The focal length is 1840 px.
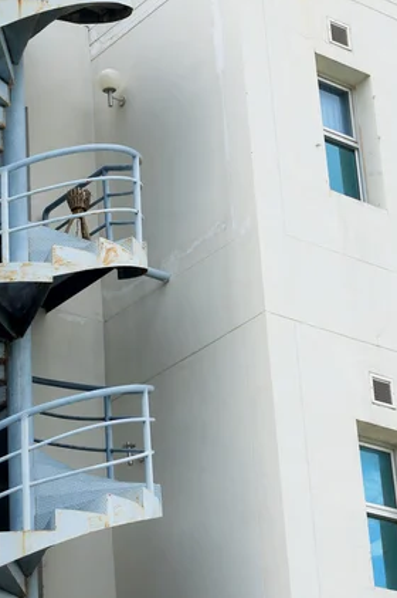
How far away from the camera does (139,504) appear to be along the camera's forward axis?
13.6 meters

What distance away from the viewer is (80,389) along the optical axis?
15.7 metres

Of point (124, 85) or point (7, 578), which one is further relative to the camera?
point (124, 85)

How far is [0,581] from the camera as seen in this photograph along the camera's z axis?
1379cm

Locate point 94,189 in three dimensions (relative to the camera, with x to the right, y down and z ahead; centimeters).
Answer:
(-98, -103, 1728)

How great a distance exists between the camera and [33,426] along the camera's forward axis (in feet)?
50.2

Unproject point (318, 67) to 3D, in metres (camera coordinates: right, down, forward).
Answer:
(1.09, -2.11, 16.77)

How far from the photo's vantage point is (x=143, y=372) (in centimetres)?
1603

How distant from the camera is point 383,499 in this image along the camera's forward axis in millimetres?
15151

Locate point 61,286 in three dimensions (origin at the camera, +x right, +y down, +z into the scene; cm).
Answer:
(-114, -11, 1537)

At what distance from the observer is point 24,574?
14002mm

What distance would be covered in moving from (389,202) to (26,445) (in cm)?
458

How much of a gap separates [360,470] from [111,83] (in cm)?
463

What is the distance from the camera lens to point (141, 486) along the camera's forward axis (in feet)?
45.0

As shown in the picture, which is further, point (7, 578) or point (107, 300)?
point (107, 300)

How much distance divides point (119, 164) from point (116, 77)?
99cm

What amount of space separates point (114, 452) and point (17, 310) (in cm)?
181

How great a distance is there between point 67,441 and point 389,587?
304cm

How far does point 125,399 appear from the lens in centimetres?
1611

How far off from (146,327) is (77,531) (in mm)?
3181
